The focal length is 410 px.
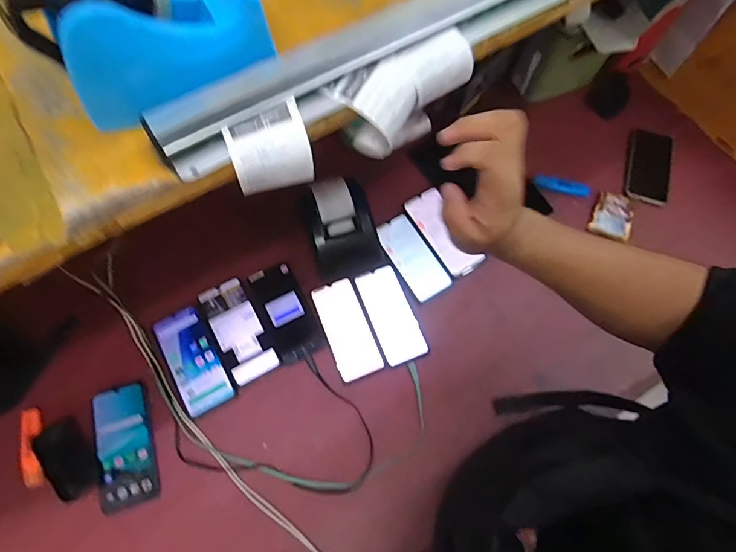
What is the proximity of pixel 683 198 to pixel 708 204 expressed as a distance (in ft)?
0.157

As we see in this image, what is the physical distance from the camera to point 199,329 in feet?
2.168

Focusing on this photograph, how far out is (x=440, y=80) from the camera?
0.327 m

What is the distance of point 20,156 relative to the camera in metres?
0.280

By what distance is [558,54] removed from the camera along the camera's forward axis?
30.40 inches

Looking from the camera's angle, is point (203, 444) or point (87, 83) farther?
point (203, 444)

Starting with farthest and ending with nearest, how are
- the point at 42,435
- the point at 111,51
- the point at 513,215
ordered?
the point at 42,435, the point at 513,215, the point at 111,51

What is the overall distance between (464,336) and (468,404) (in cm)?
10.9

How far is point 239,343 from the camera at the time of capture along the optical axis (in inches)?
25.89

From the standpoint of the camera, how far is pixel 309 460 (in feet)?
2.007

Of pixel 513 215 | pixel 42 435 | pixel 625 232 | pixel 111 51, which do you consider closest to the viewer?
pixel 111 51

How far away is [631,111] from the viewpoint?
880 mm

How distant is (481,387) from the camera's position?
0.654 meters

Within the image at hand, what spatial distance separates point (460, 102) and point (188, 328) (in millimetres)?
621

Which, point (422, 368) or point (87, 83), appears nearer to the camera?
point (87, 83)

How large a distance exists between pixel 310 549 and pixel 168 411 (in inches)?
11.34

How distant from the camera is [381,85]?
0.305 m

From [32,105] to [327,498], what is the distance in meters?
0.565

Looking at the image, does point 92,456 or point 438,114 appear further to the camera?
point 438,114

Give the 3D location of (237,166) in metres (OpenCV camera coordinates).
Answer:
(-0.091, -0.076, 0.286)

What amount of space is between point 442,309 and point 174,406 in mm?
448

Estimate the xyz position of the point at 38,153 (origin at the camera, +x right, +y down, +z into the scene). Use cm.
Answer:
(-22.6, -8.4, 28.1)

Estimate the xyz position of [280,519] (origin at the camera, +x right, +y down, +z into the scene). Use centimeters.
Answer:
(-12.4, 34.3, 57.6)
